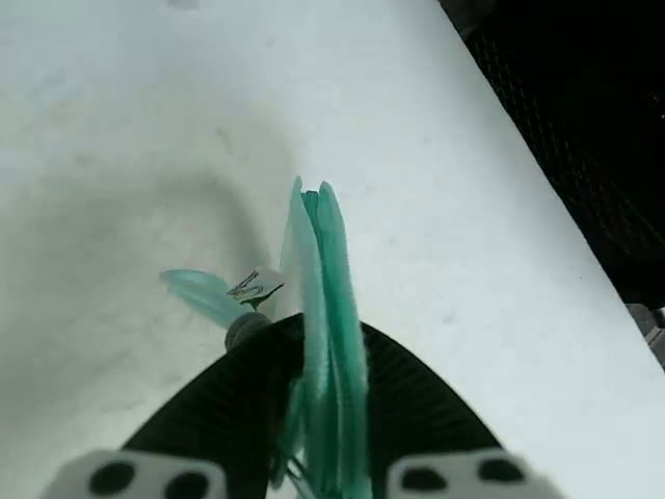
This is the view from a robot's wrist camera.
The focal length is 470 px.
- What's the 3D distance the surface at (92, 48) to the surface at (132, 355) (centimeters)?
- 21.0 cm
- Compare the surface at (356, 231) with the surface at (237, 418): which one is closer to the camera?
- the surface at (237, 418)
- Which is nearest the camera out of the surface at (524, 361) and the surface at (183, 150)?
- the surface at (183, 150)
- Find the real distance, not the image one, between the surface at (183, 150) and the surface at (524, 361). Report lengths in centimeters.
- 31.7 cm
